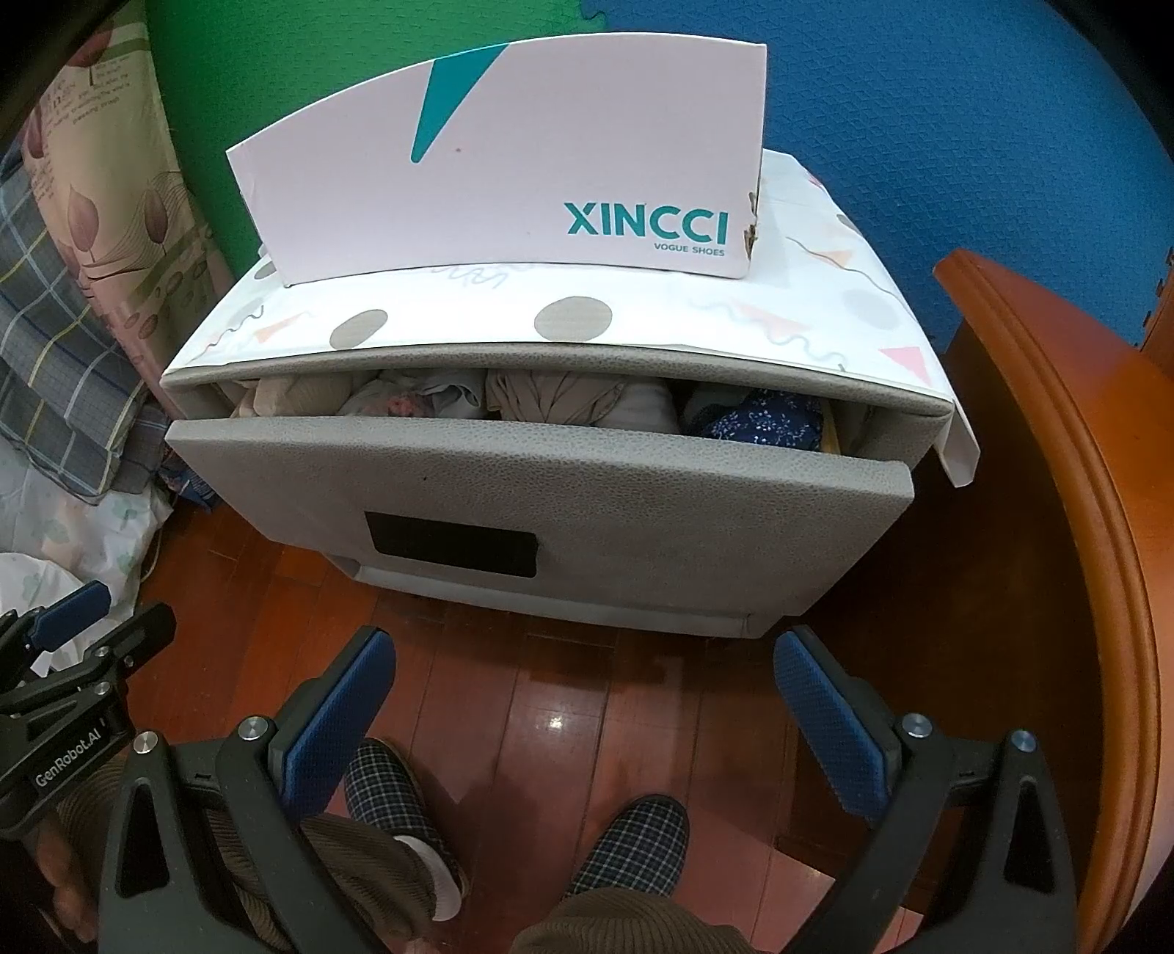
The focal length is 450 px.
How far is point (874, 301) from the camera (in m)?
0.17
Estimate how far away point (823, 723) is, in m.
0.08
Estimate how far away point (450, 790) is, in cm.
45.9
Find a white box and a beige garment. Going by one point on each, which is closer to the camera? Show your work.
White box: at (588, 147), depth ≈ 13.3 cm
Beige garment: at (523, 395), depth ≈ 23.0 cm
Depths: 13.3 < 23.0
Closer to the camera: white box
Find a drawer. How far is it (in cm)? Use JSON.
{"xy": [552, 511], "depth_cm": 18.5}
